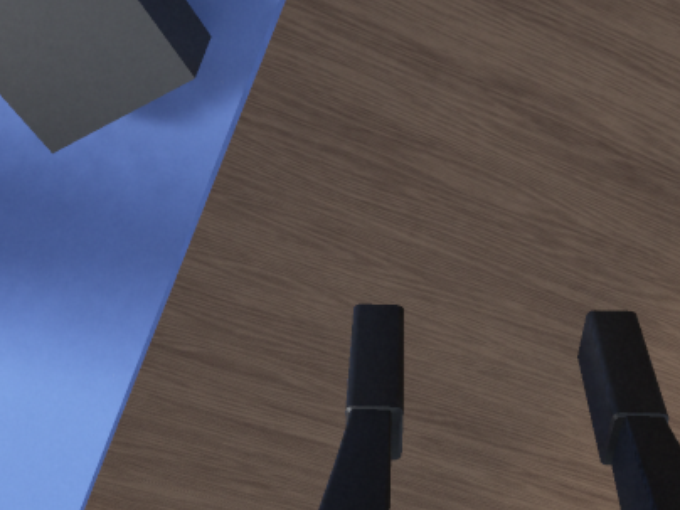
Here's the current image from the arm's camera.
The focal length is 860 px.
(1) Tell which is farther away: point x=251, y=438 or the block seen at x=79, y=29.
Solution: Point x=251, y=438 is further away.
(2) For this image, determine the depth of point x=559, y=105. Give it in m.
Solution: That's 1.187 m.
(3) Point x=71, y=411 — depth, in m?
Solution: Estimated at 0.398 m.
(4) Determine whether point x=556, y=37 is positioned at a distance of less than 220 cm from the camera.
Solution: yes
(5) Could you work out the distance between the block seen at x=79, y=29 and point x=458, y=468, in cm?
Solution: I get 151.8 cm.
